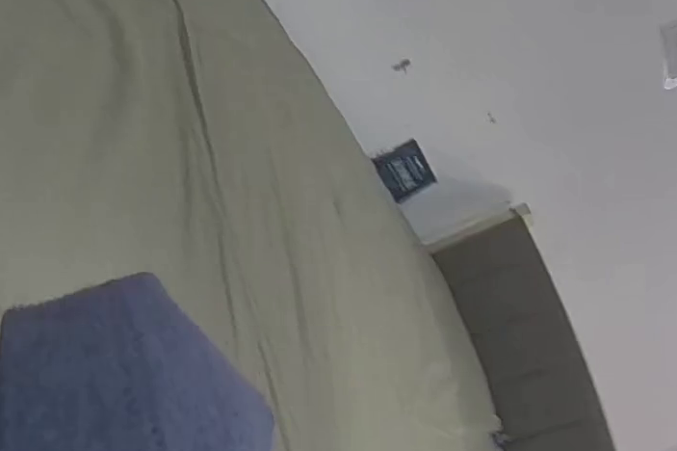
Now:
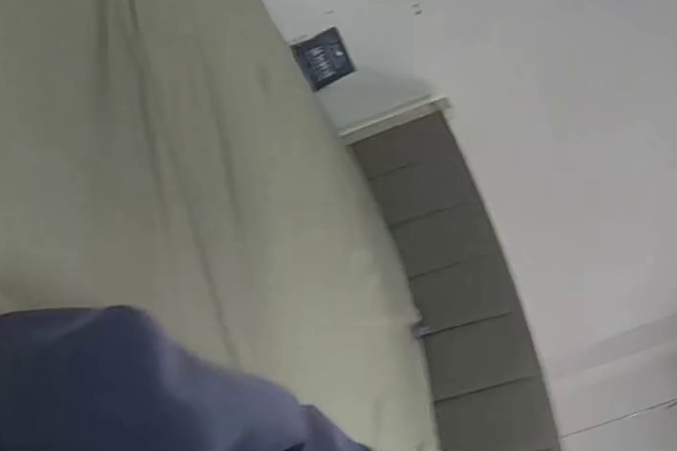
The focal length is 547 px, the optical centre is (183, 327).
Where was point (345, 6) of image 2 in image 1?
[423, 118]
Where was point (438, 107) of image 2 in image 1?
[518, 213]
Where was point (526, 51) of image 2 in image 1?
[599, 149]
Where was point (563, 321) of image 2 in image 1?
[656, 419]
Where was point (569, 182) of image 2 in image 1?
[652, 277]
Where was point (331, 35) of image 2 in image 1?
[411, 146]
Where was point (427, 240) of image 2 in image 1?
[508, 347]
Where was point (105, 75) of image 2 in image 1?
[190, 229]
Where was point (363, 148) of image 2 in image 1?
[445, 257]
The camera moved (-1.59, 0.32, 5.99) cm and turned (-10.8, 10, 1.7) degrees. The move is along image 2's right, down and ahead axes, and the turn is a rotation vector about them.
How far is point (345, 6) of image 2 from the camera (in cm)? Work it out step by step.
In image 1: (423, 118)
Lens distortion: too large to triangulate
Depth by eye ≈ 112.9 cm
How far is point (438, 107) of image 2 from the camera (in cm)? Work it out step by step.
In image 1: (518, 213)
Lens distortion: too large to triangulate
Depth by eye ≈ 135.9 cm
